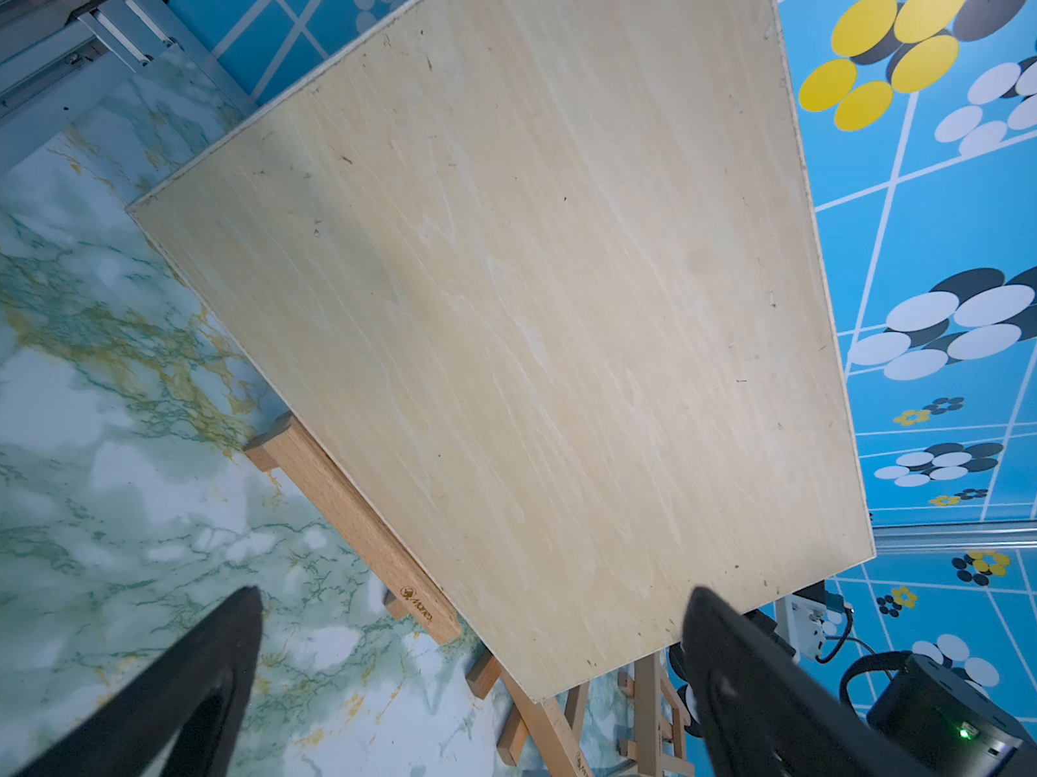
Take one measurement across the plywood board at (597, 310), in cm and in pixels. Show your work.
Real size ≈ 28.8 cm
Endpoints: (356, 486), (801, 163)
Size in the image = √((801 - 356)² + (486 - 163)²) = 550 px
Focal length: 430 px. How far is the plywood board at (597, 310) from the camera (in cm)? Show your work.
Depth = focal length × real size / size in the image = 430 × 28.8 / 550 = 22.5 cm
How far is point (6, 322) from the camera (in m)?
0.20
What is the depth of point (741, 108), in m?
0.19
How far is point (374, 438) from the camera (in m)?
0.26
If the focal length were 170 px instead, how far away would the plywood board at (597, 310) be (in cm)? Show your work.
Depth = focal length × real size / size in the image = 170 × 28.8 / 550 = 8.9 cm
